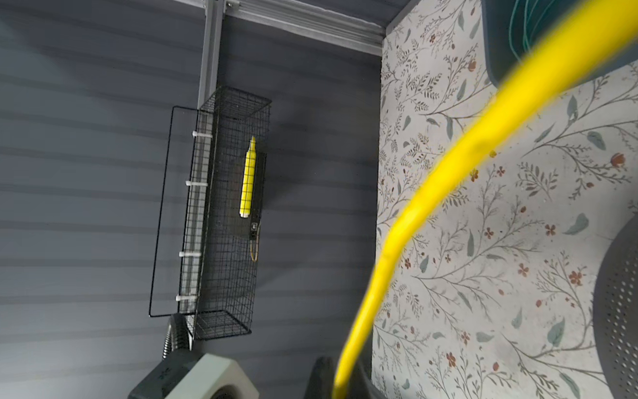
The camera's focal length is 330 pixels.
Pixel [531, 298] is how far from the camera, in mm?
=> 351
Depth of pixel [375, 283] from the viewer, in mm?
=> 71
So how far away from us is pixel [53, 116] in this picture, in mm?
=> 596
